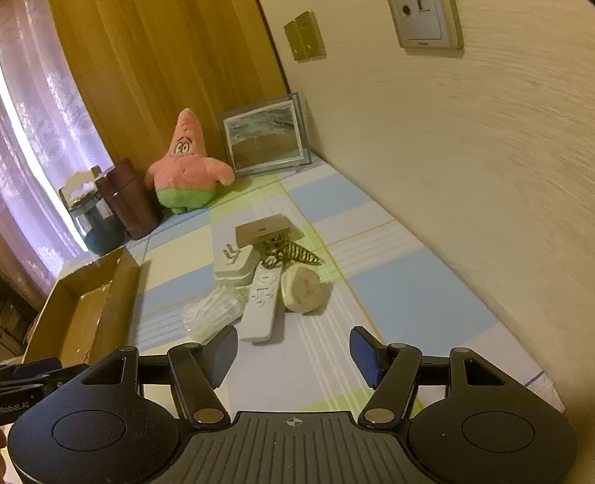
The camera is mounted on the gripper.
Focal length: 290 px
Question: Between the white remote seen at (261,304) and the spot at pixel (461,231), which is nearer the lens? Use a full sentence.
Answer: The spot at pixel (461,231) and the white remote seen at (261,304) differ in depth, and the closer of them is the spot at pixel (461,231).

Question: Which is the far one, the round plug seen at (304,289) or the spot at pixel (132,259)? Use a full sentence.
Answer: From the camera's viewpoint, the farther of the round plug seen at (304,289) and the spot at pixel (132,259) is the spot at pixel (132,259).

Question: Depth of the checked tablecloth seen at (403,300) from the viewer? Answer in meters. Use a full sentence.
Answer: The checked tablecloth seen at (403,300) appears at a camera distance of 0.307 meters.

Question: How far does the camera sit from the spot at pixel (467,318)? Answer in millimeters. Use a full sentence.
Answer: The spot at pixel (467,318) appears at a camera distance of 260 millimeters.

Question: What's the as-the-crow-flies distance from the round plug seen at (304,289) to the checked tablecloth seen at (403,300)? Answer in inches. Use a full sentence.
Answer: Going straight from the round plug seen at (304,289) to the checked tablecloth seen at (403,300) covers 4.5 inches.

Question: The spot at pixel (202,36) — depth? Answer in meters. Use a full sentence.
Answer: In camera coordinates, the spot at pixel (202,36) has a depth of 0.554 meters.

